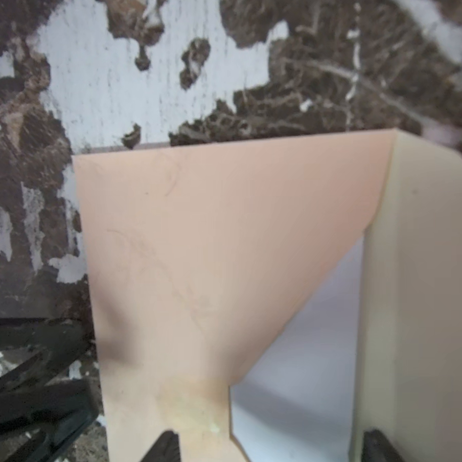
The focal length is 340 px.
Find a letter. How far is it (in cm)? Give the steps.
Location: (301, 371)
Edges: (241, 379), (354, 387)
Size in the image = √((354 − 241)² + (387 − 379)²) = 113 px
True size ≈ 3.5 cm
Depth = focal length × true size / size in the image = 340 × 3.5 / 113 = 10.5 cm
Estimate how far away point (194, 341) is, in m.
0.116
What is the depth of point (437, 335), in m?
0.086
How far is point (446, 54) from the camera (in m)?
0.077
